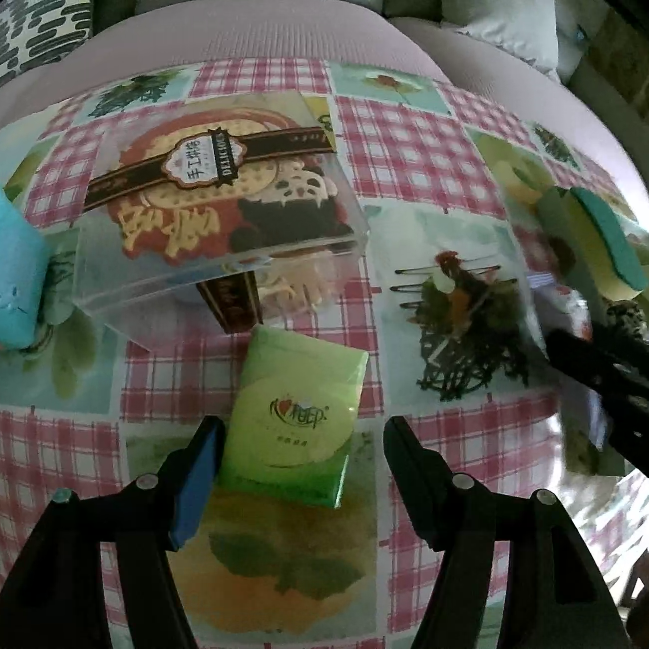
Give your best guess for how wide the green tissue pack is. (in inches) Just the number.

1.7

